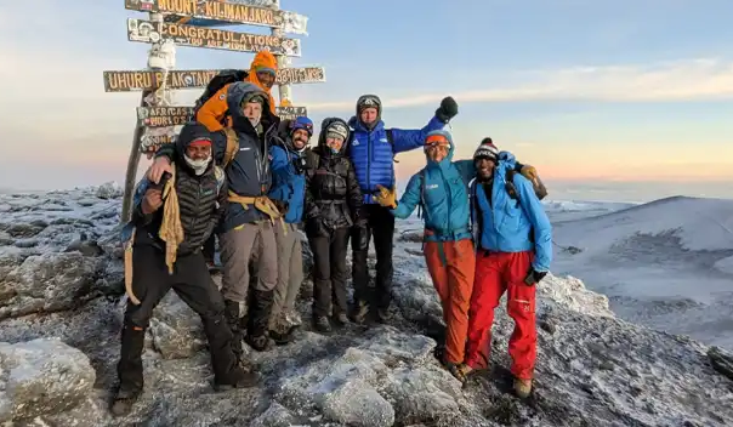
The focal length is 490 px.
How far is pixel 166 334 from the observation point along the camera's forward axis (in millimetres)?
5821

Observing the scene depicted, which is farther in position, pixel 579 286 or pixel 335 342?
pixel 579 286

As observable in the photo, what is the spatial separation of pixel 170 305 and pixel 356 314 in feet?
8.40

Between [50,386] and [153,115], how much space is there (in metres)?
4.70

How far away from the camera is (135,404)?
4897 mm

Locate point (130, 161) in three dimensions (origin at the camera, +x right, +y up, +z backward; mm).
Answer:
(-4001, 876, -8052)

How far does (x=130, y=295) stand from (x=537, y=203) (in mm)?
4539

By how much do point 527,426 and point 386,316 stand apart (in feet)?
8.15

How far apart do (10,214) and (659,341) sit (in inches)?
500

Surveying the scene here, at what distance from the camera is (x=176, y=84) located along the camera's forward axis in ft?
26.7

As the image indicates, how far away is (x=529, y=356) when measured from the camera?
6.02 m

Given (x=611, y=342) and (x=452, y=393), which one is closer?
(x=452, y=393)

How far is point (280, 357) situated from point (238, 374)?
79 cm

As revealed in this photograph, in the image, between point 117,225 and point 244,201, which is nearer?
point 244,201

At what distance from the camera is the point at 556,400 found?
6069 millimetres

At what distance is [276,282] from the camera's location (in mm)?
6018

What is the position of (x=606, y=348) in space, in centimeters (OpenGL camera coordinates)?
(355, -201, -780)

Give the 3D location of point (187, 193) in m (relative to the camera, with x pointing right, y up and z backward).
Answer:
(-1.85, 0.21, -4.97)

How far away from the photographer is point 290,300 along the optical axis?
21.6ft

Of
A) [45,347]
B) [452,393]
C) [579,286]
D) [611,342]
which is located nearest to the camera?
[45,347]

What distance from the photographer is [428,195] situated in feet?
20.3

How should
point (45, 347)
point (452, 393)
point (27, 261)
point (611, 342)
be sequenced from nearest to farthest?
point (45, 347), point (452, 393), point (27, 261), point (611, 342)

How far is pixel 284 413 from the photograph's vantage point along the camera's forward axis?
4830mm
